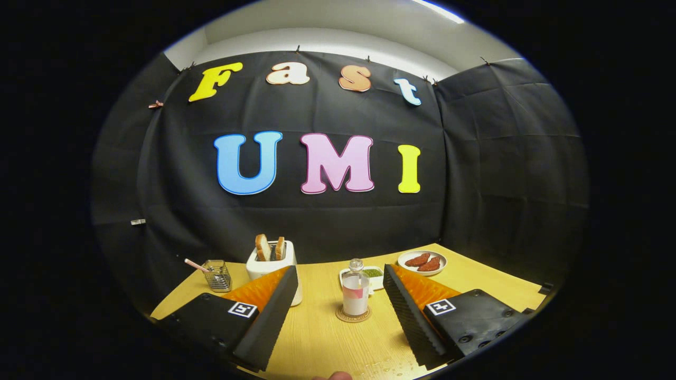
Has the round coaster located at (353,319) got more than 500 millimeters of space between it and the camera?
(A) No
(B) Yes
(A) No
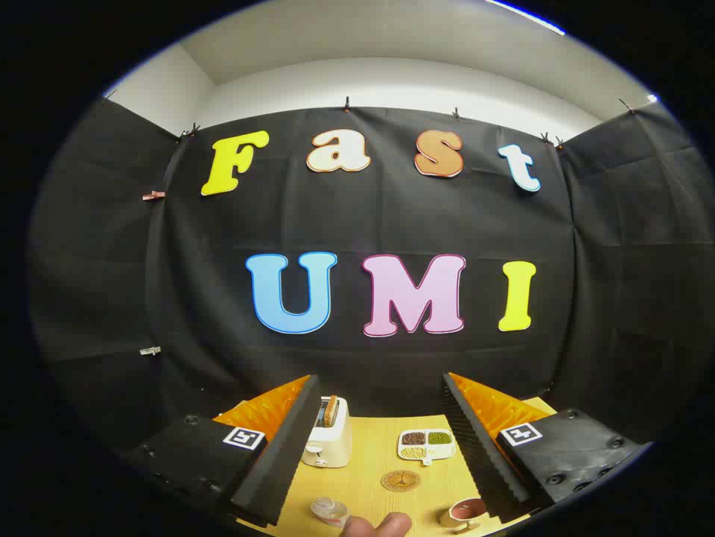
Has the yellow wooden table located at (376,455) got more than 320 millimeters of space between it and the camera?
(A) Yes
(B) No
(A) Yes
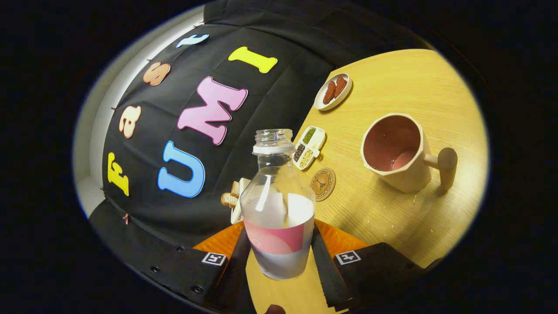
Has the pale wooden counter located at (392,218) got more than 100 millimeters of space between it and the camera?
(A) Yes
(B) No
(A) Yes
